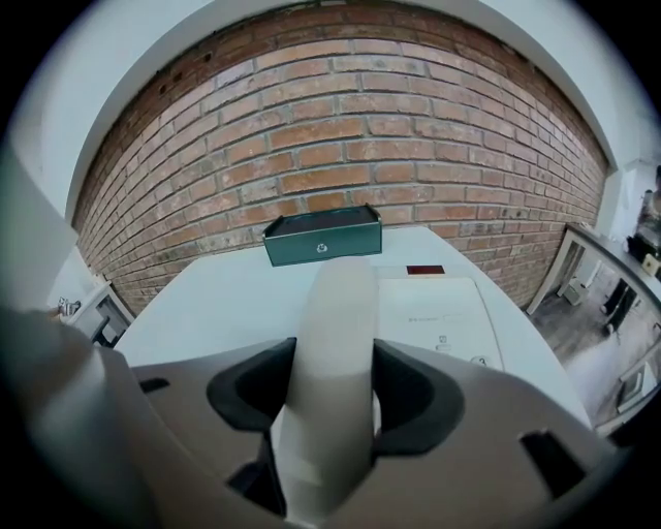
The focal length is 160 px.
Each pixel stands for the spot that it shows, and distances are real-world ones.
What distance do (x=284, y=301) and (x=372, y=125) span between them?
438mm

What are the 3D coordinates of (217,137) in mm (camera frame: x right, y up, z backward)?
(-314, 344, -295)

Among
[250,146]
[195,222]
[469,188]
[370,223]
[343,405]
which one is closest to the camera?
[343,405]

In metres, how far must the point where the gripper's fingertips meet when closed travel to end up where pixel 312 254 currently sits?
0.230

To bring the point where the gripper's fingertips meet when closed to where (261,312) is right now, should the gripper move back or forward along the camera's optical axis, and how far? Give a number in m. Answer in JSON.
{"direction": "forward", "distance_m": 0.129}

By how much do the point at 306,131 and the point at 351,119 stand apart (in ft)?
0.371

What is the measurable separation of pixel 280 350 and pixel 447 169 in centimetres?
54.1

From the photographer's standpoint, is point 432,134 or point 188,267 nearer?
point 432,134

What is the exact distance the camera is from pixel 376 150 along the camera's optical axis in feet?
1.081

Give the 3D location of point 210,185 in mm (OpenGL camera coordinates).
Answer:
(-364, 235, -363)

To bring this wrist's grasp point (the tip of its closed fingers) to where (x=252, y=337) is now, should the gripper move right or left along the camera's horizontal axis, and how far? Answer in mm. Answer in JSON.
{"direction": "left", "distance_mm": 108}

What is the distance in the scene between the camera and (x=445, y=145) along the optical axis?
0.305 m

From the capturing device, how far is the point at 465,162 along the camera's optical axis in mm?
322

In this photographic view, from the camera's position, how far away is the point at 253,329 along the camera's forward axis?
0.688 ft

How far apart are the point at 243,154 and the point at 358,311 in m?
0.467

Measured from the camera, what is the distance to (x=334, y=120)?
0.961ft

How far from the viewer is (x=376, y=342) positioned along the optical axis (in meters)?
0.096

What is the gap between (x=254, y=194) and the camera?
38.7 centimetres

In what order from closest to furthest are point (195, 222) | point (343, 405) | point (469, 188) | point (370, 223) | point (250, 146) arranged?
point (343, 405) → point (370, 223) → point (250, 146) → point (469, 188) → point (195, 222)

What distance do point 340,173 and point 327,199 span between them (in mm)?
77

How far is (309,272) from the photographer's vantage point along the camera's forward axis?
30.8 cm

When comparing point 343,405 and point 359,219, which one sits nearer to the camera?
point 343,405

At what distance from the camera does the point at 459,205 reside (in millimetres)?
390

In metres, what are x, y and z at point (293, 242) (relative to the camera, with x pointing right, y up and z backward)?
(-0.079, 0.045, -0.307)

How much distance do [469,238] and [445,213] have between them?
157 mm

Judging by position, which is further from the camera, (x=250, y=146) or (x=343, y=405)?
(x=250, y=146)

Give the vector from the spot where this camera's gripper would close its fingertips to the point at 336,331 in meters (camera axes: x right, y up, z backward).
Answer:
(0.009, 0.009, 0.008)
